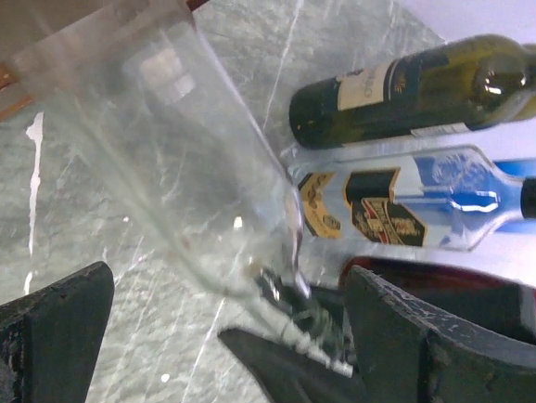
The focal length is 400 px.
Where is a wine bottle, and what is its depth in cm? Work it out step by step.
Location: (480, 83)
Edges: (455, 42), (475, 129)
Apparent size = sqrt((475 - 455)^2 + (129 - 42)^2) = 89 px
Actual size: about 7.0 cm
Distance = focal length * actual size / apparent size = 400 * 7.0 / 89 = 31.5 cm
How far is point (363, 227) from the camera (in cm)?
35.2
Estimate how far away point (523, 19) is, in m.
0.60
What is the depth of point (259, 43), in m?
0.41
